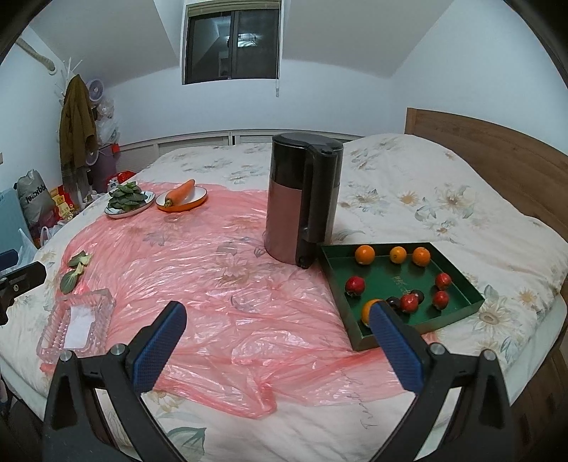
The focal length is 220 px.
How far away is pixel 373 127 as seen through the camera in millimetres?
1928

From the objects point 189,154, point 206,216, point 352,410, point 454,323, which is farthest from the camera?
point 189,154

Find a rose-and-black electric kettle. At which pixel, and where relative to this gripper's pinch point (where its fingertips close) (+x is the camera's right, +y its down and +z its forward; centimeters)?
(302, 199), offset (4.0, -10.2, 23.4)

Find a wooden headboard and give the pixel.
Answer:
(490, 142)

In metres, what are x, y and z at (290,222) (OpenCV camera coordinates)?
(0.023, -0.029, 0.394)

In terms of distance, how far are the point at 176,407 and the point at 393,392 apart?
0.789ft

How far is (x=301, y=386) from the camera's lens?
20.0cm

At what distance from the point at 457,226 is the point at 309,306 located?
1.978 feet

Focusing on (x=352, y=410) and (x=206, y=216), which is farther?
(x=206, y=216)

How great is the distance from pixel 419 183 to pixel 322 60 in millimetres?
1701

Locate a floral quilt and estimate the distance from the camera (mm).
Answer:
(408, 185), 734 mm

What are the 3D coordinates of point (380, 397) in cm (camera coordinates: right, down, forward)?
(11.3, 17.5, 17.5)

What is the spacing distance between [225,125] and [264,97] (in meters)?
0.458

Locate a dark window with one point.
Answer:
(231, 46)

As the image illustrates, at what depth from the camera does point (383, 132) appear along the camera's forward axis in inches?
76.83

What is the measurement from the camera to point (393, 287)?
0.356 metres

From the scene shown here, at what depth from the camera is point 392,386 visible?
0.601 ft

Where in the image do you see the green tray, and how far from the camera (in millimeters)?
(458, 284), 342 millimeters

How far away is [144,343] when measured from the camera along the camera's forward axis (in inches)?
2.60

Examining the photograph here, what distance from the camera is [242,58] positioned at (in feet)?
5.023

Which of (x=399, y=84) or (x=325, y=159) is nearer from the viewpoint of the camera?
(x=325, y=159)

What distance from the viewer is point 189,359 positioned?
218mm
